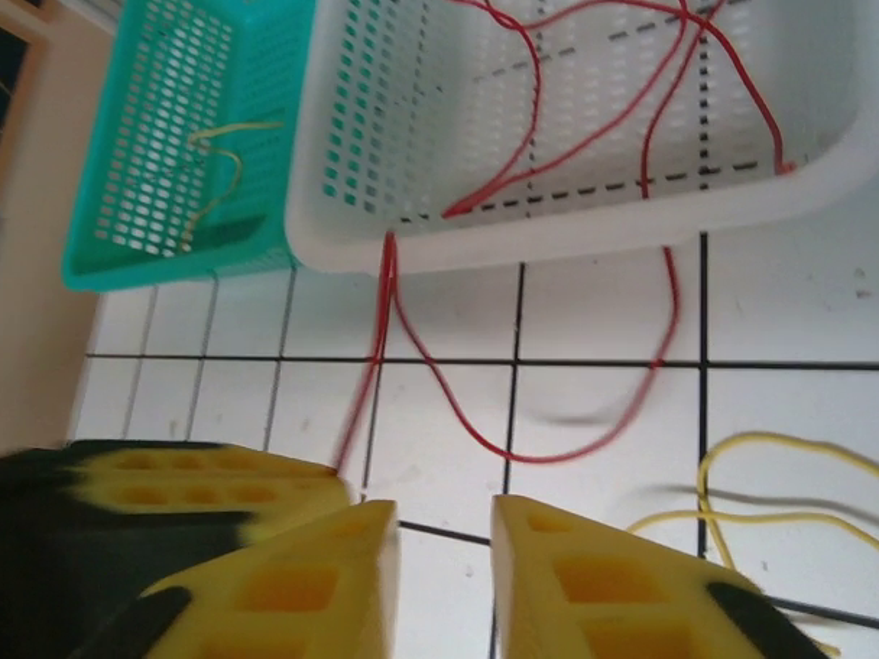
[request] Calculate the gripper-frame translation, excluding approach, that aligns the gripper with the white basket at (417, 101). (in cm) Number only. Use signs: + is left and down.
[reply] [1.2, -3.3]
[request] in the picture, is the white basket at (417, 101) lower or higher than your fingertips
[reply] higher
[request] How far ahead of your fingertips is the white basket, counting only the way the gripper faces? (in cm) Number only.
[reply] 33.1
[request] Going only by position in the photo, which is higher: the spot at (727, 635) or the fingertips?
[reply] the fingertips
